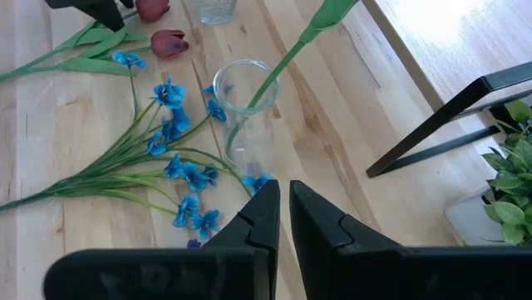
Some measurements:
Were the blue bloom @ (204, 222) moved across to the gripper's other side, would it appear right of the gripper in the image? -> yes
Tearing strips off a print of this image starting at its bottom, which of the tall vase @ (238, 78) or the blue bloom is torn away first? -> the blue bloom
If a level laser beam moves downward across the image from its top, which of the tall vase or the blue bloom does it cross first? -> the tall vase
